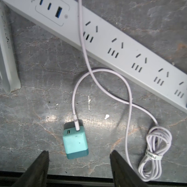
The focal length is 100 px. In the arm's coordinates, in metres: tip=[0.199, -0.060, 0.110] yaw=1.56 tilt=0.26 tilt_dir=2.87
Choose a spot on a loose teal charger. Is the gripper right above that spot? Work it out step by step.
Loose teal charger: at (75, 142)
Where the gripper would land: (75, 113)
Gap right in the image: about -0.001 m
Gap up in the image: about -0.046 m
Image right, in the arm's axes = (cos(yaw), sin(yaw)) = (cos(1.56), sin(1.56)) = (0.011, 1.000)
Image up, in the arm's axes = (-sin(yaw), cos(yaw)) = (-1.000, 0.011)
Move = gap right * image right + gap up * image up = -0.001 * (0.011, 1.000) + (-0.046) * (-1.000, 0.011) = (0.046, -0.002) m
Goal = tip + move = (0.199, -0.060) + (0.046, -0.002) = (0.245, -0.062) m
Length of the move = sqrt(0.046^2 + (-0.002)^2) = 0.046 m
Lined up (within 0.02 m)? 0.046 >= 0.02, so no
